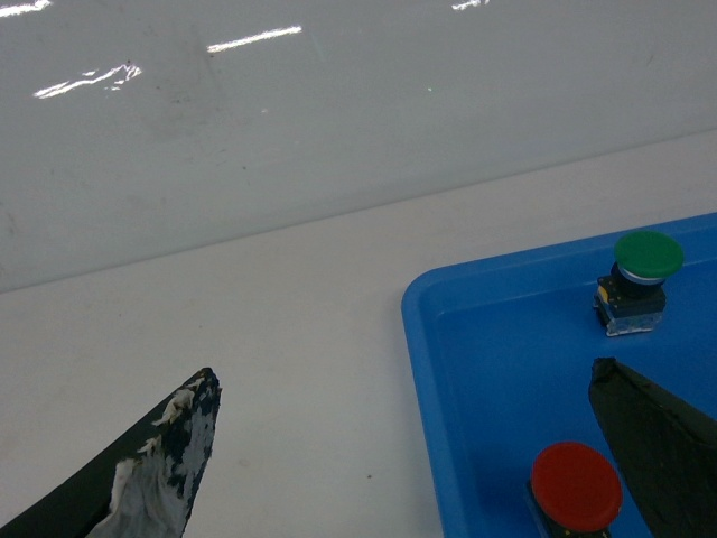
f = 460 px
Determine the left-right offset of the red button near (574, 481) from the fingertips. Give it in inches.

Right: 3.3 in.

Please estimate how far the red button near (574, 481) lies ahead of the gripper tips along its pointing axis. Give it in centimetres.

Roughly 5.3 cm.

